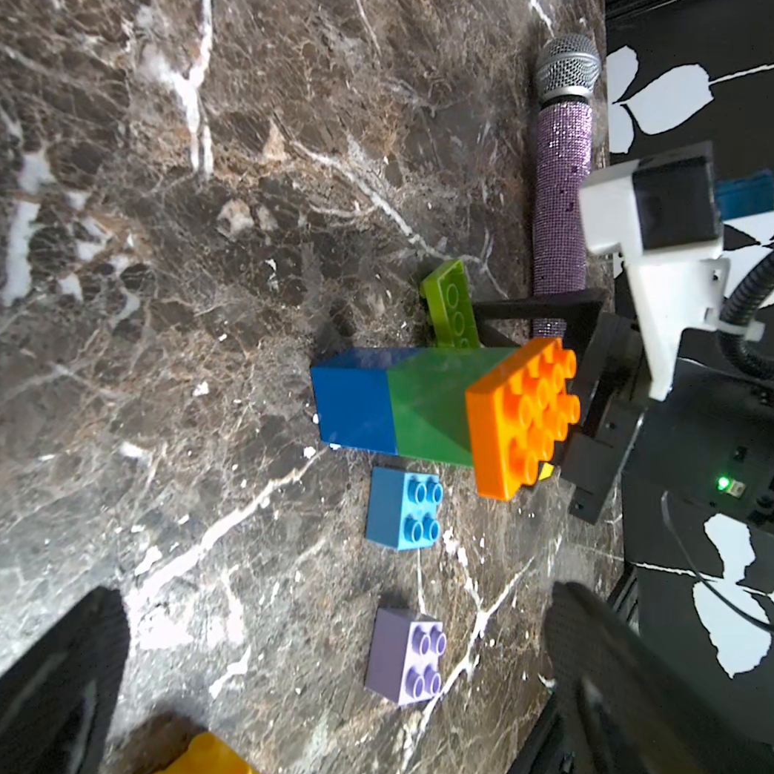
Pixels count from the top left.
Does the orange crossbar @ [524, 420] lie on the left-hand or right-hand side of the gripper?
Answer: Right, I think.
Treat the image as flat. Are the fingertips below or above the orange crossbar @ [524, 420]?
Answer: The fingertips appear below the orange crossbar @ [524, 420] in the image.
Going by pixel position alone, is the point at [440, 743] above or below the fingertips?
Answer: In the 2D image, the point at [440, 743] is below the fingertips.
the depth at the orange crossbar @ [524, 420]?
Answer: Its depth is about 0.154 metres.
